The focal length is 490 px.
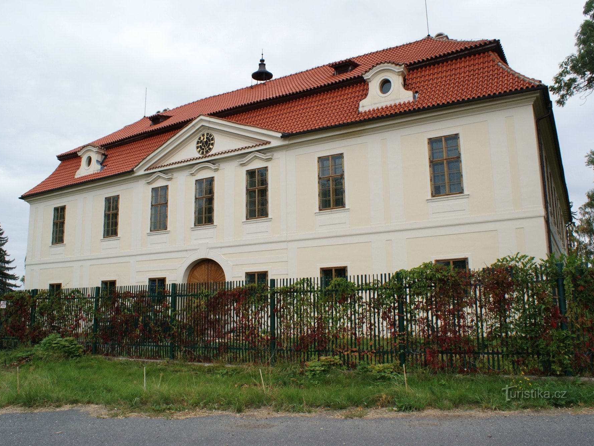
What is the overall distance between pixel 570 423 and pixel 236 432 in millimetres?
3808

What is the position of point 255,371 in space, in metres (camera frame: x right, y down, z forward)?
(-0.78, 2.77, 9.26)

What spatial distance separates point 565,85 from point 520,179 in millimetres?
5718

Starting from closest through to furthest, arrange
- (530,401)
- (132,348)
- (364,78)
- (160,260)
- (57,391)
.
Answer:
(530,401) < (57,391) < (132,348) < (364,78) < (160,260)

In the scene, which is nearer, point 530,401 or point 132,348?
point 530,401

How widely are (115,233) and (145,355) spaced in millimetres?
8879

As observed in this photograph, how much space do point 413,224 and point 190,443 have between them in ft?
31.4

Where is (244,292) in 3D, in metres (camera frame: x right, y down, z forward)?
(-1.11, 1.49, 10.54)

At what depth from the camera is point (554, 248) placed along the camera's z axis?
15.4m

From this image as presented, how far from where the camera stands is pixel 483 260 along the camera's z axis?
12.6 metres

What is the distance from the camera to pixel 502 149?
42.0 feet

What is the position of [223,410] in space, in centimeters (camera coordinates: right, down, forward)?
(-102, 259, 683)

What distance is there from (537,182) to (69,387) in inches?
442

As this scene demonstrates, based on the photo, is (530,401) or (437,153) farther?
(437,153)

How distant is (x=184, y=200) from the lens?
17.6 m

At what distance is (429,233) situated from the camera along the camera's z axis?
43.6 ft

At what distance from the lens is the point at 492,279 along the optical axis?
820 centimetres

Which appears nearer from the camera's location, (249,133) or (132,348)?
(132,348)

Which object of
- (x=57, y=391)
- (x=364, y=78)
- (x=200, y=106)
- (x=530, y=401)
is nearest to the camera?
(x=530, y=401)

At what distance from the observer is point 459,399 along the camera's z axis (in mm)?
6687

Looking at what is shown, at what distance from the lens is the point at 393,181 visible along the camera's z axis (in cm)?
1404

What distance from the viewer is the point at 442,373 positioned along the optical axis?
8222 mm

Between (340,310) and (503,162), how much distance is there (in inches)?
255
